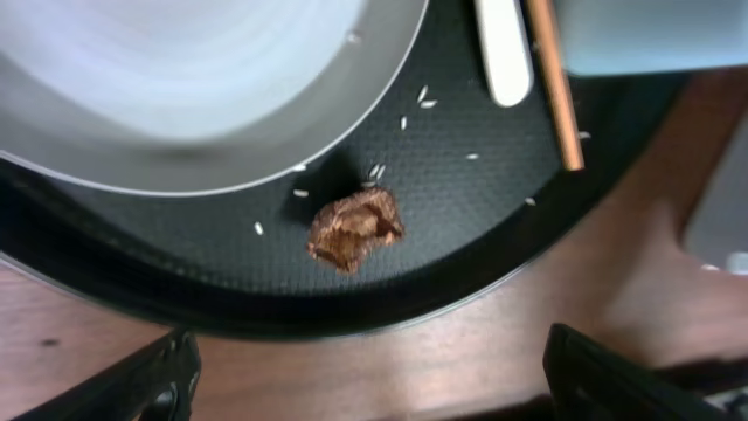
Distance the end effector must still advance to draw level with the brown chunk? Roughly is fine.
3 inches

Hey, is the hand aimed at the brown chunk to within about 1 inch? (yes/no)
yes

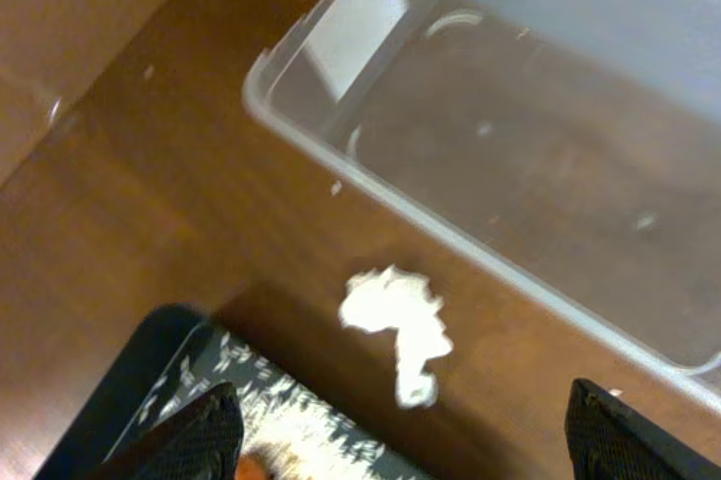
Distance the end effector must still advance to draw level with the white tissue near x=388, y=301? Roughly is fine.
7 inches

